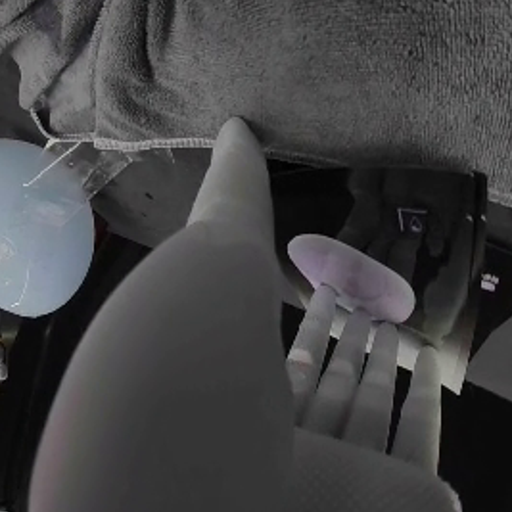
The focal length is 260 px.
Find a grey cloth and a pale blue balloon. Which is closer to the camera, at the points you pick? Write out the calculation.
Grey cloth: at (137, 33), depth ≈ 7.2 cm
Pale blue balloon: at (23, 215), depth ≈ 21.8 cm
Compare the depths: 7.2 < 21.8
Closer: grey cloth
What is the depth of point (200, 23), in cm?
6.8
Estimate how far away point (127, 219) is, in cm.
39.0
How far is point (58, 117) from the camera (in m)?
0.148
